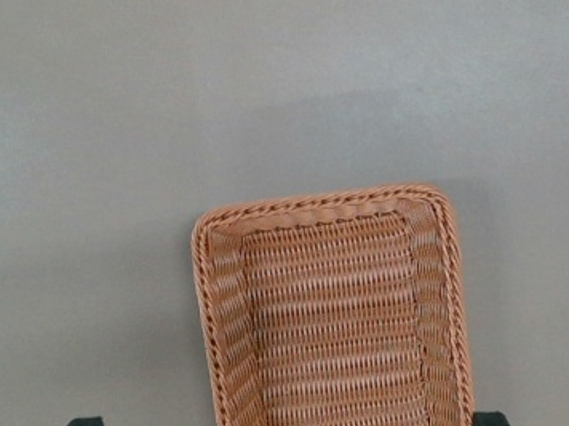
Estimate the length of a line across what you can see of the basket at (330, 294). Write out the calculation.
Actual size ≈ 24.5 cm
Opposite edges: (212, 383), (467, 351)
Size in the image = sqrt((467 - 212)^2 + (383 - 351)^2) = 257 px
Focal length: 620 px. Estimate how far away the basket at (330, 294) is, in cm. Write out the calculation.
Distance = focal length * actual size / size in the image = 620 * 24.5 / 257 = 59.1 cm
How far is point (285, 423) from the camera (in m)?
0.65
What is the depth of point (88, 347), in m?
0.65
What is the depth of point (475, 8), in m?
0.60
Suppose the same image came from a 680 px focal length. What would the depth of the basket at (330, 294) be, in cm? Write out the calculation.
Distance = focal length * actual size / size in the image = 680 * 24.5 / 257 = 64.8 cm
